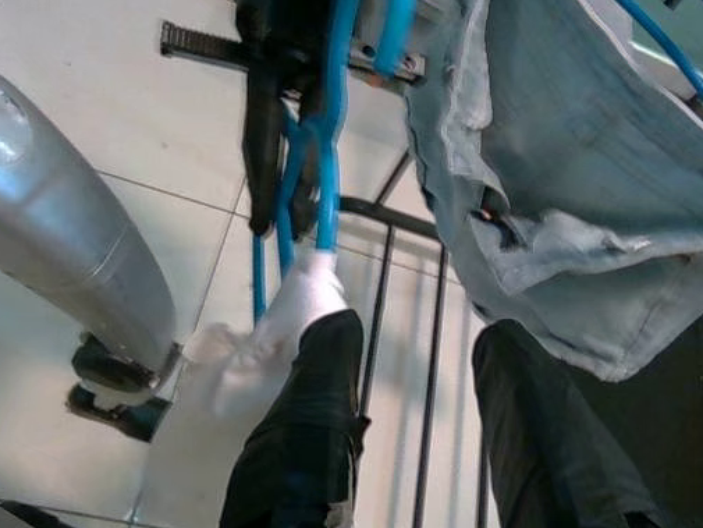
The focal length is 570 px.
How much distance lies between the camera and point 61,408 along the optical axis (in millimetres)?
765

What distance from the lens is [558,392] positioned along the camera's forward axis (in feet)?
0.252

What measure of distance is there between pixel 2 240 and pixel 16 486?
0.507m

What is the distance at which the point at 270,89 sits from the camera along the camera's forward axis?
0.844 ft

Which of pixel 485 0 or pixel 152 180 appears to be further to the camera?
pixel 152 180

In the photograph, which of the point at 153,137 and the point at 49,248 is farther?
the point at 153,137

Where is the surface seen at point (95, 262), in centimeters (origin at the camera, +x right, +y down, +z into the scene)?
(-17.9, -0.1, 40.0)

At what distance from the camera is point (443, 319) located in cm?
99.8

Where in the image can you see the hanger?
(329, 160)

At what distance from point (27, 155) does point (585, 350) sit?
42.3 cm

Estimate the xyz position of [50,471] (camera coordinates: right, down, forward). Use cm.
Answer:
(-38.9, 26.9, 73.0)

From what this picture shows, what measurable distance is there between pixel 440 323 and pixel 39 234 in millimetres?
733

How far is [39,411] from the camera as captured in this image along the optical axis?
0.757 m

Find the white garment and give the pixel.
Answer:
[281, 323]

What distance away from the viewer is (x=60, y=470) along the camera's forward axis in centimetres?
73.4

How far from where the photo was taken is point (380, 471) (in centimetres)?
85.0

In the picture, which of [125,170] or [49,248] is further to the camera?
[125,170]

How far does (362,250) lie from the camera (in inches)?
39.82

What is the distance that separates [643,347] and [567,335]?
58 mm
